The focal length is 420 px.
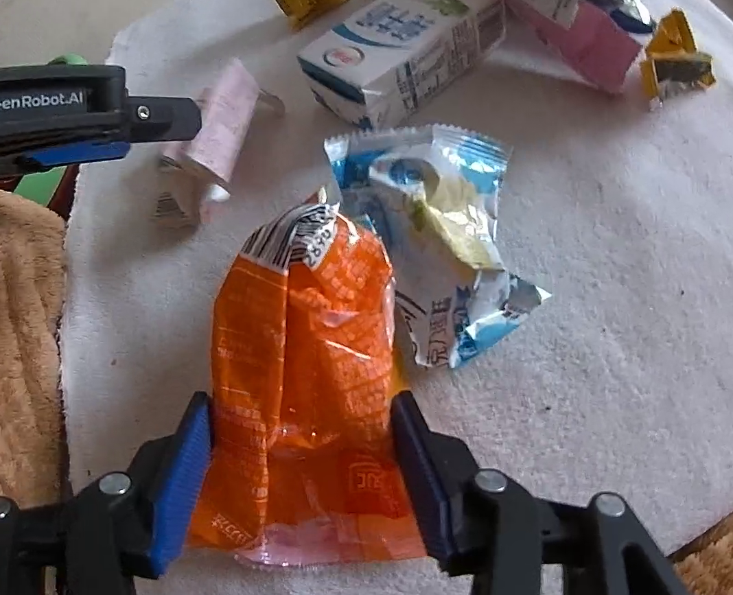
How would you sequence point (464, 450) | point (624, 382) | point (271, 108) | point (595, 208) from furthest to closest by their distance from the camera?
point (271, 108), point (595, 208), point (624, 382), point (464, 450)

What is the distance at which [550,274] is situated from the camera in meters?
0.159

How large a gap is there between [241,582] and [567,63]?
0.291 m

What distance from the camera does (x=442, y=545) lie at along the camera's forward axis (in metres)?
0.069

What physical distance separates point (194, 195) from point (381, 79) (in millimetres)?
105

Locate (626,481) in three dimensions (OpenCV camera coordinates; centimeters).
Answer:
(10.0, 6.7, 12.6)

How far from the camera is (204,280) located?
19.2 cm

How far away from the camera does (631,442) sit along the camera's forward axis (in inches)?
5.13

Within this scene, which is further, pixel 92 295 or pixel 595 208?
pixel 92 295

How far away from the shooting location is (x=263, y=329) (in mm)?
107

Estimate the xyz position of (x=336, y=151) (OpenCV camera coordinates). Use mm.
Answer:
(-10, -54, 150)

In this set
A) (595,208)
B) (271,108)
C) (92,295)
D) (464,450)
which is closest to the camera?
(464,450)

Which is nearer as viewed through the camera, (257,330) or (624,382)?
(257,330)

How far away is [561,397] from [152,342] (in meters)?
0.182

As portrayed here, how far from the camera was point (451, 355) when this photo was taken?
0.455 ft

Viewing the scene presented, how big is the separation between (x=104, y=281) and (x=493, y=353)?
20.2 cm

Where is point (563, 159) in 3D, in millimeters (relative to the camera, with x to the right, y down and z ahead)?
(94, -63, 175)

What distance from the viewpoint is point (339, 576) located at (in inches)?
5.24

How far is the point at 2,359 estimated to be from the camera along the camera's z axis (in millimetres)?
148

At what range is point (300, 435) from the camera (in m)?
0.111

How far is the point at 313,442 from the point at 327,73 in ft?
0.518

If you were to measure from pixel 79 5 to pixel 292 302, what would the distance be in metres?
0.517

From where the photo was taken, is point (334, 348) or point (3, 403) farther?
point (3, 403)
